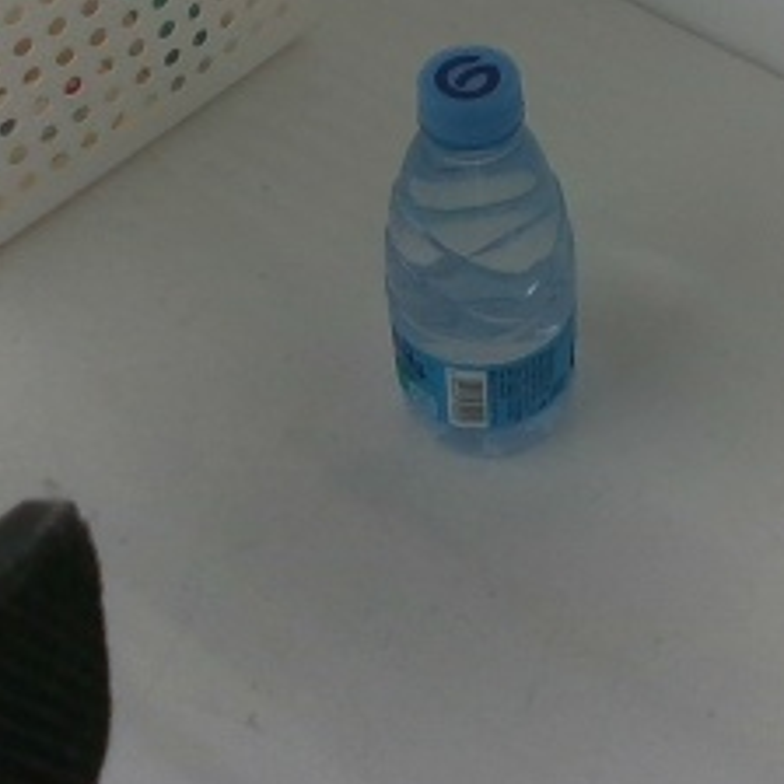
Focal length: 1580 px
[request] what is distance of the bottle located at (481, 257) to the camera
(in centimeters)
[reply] 49.2 cm
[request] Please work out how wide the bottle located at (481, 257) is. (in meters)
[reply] 0.060 m
